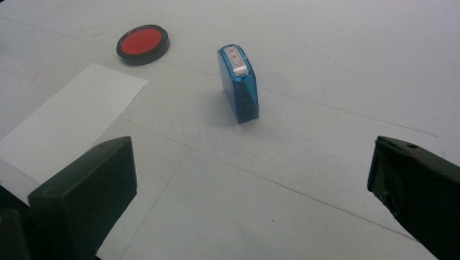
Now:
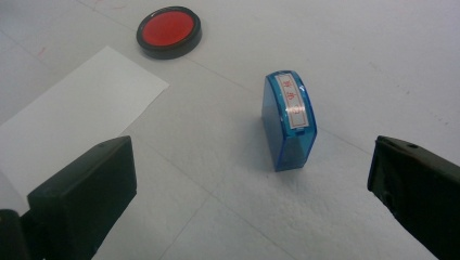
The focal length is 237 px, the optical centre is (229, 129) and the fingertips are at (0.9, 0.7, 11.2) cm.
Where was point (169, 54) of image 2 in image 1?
[145, 60]
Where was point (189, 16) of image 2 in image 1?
[158, 30]
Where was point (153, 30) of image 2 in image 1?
[130, 44]
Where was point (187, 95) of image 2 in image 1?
[163, 86]
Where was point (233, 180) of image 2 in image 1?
[208, 135]
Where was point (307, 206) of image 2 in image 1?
[265, 141]
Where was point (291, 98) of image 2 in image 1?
[234, 58]
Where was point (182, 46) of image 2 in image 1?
[155, 51]
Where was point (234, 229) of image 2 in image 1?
[213, 167]
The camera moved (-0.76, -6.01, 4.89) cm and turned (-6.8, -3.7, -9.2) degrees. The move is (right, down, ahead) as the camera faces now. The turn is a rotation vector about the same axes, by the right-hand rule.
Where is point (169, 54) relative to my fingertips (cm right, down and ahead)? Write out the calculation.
In image 1: (145, 60)
Lens distortion: small
Without the rotation = (145, 60) rotated by (6.8, 3.7, 9.2) degrees = (173, 18)
Shift in y = 18 - 54 = -36 px
Pixels from centre = 18 - 129 = -111 px
Depth = (focal length * move down - pixels from centre * move ahead) / shift = (237 * (-6.01) - (-111) * 4.89) / (-36) = (-1424.37 - (-542.79)) / (-36) = -881.58 / (-36) = 24.5 cm
Right of the camera = (x - centre x) * depth / focal length = (169 - 229) * 24.5 / 237 = -6.2 cm
Down from the camera = (y - centre y) * depth / focal length = (54 - 129) * 24.5 / 237 = -7.8 cm
Offset = (right, down, depth) - fingertips = (-6.2, -7.8, 24.5) - (0.9, 0.7, 11.2) = (-7.1, -8.5, 13.3) cm
Between the fingers? no
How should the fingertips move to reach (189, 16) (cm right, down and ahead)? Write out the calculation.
In image 1: (158, 30)
Lens distortion: small
Without the rotation = (158, 30) rotated by (6.8, 3.7, 9.2) degrees = (190, -13)
Shift in y = -13 - 16 = -29 px
Pixels from centre = -13 - 129 = -142 px
Depth = (focal length * move down - pixels from centre * move ahead) / shift = (237 * (-6.01) - (-142) * 4.89) / (-29) = (-1424.37 - (-694.38)) / (-29) = -729.99 / (-29) = 25.2 cm
Right of the camera = (x - centre x) * depth / focal length = (189 - 229) * 25.2 / 237 = -4.3 cm
Down from the camera = (y - centre y) * depth / focal length = (16 - 129) * 25.2 / 237 = -12.0 cm
Offset = (right, down, depth) - fingertips = (-4.3, -12.0, 25.2) - (0.9, 0.7, 11.2) = (-5.2, -12.7, 14.0) cm
Between the fingers? no
